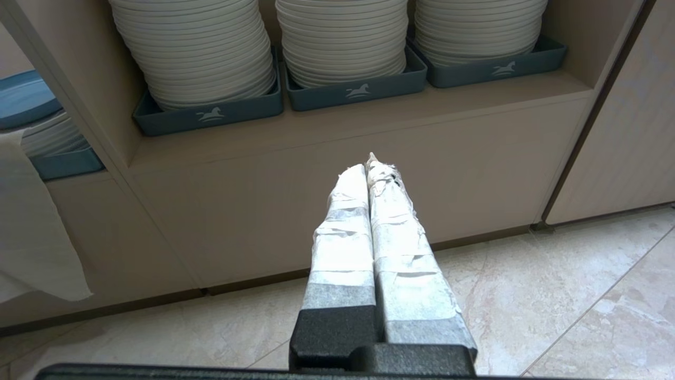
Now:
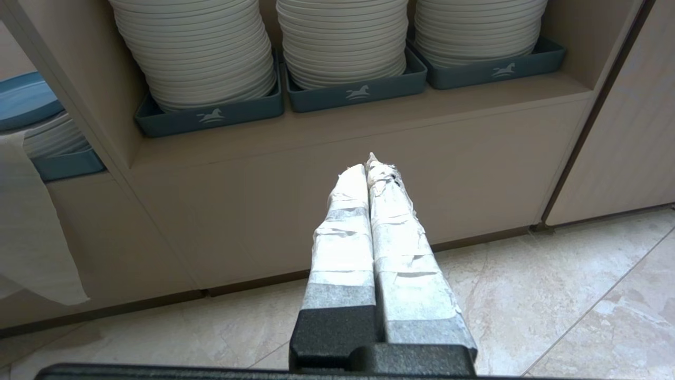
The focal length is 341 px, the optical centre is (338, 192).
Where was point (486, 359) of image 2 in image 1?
[486, 358]
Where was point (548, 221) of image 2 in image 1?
[548, 220]
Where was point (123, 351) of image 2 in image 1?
[122, 350]
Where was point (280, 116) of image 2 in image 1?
[280, 115]
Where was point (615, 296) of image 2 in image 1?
[615, 295]
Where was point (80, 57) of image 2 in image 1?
[79, 55]
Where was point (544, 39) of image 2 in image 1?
[545, 37]
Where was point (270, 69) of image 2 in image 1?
[269, 68]
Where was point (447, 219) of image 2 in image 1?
[447, 218]
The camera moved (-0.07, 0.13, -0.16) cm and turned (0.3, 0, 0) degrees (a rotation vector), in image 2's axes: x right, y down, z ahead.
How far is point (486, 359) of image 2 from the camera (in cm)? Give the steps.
Same point in image 1: (486, 358)
Lens distortion: small
Without the rotation = (486, 358) rotated by (-0.3, 0, 0) degrees = (486, 360)
Parallax in y = 360 − 359 = 1 px, too small to triangulate
Depth by eye ≈ 66.7 cm
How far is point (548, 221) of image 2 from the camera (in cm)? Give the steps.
Same point in image 1: (548, 220)
Lens distortion: small
Without the rotation = (548, 220) rotated by (-0.3, 0, 0) degrees = (548, 222)
Parallax in y = 222 − 221 = 1 px, too small to triangulate
Depth by eye ≈ 80.3 cm
